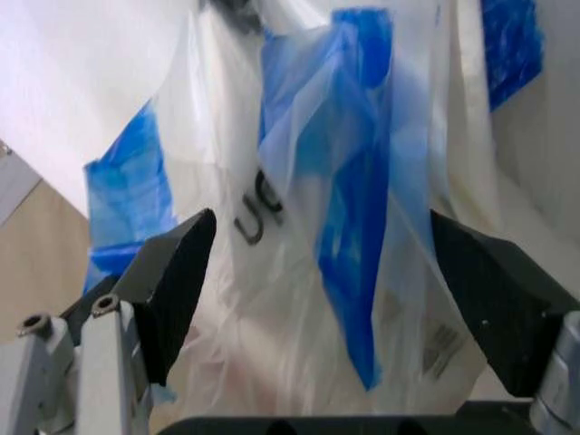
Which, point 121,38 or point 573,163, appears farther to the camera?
point 121,38

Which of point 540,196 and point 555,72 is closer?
point 555,72

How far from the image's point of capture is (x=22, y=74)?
1.671ft

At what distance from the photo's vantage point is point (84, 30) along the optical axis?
1.198 ft

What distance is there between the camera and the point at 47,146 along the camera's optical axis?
2.099 ft

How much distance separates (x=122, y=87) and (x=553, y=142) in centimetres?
45.7

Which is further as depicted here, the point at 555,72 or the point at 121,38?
the point at 121,38

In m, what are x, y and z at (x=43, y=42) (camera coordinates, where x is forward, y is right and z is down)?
(0.421, -0.351, -0.192)

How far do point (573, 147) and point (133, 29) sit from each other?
0.403 metres

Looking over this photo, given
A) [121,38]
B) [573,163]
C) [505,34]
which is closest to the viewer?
[505,34]

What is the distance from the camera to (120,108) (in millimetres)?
425

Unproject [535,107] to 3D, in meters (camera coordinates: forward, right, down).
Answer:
(0.191, 0.163, -0.055)

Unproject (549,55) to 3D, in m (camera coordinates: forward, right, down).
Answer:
(0.174, 0.157, -0.073)

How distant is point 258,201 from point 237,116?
0.177 feet

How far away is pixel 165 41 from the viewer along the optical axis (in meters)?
0.312

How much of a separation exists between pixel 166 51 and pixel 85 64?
17.2 centimetres

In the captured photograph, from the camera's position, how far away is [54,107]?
0.520m

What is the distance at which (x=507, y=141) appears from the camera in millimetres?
206

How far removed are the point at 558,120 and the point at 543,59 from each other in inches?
1.42

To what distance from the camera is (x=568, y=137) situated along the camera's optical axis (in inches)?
7.54

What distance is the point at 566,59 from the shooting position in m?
0.171

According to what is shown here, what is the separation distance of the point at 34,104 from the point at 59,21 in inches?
9.99

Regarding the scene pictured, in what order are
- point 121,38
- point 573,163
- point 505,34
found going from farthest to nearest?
1. point 121,38
2. point 573,163
3. point 505,34
